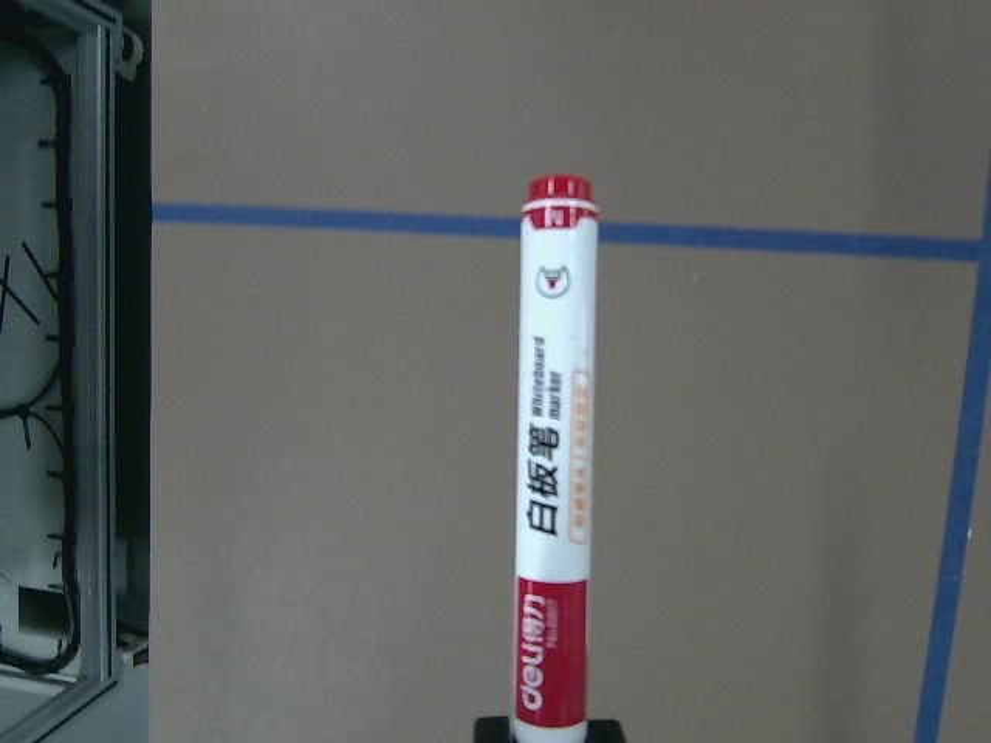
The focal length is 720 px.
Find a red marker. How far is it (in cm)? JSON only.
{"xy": [559, 231], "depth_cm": 11.8}
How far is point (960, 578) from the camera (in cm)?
32.5
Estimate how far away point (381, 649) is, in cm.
37.7
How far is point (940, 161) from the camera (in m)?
0.308
